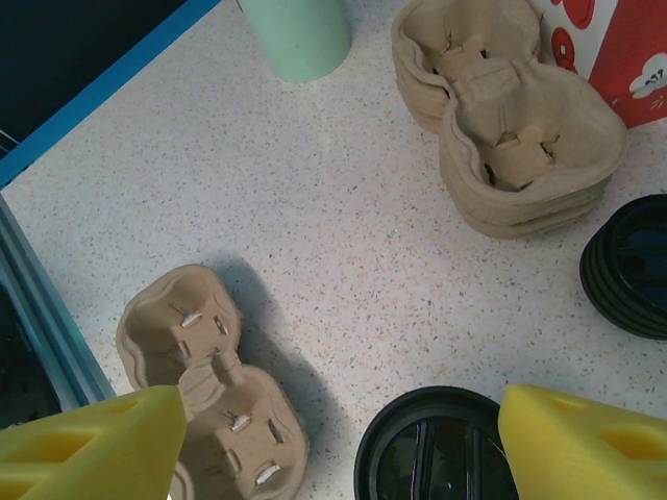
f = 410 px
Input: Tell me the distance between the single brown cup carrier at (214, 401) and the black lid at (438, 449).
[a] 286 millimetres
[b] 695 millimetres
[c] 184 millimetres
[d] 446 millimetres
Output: [c] 184 millimetres
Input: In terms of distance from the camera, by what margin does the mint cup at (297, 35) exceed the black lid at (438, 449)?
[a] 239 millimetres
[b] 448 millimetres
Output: [a] 239 millimetres
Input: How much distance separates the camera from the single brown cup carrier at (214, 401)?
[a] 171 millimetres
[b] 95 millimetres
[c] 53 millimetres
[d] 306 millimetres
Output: [d] 306 millimetres
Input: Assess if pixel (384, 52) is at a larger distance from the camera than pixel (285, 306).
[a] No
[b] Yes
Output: [b] Yes
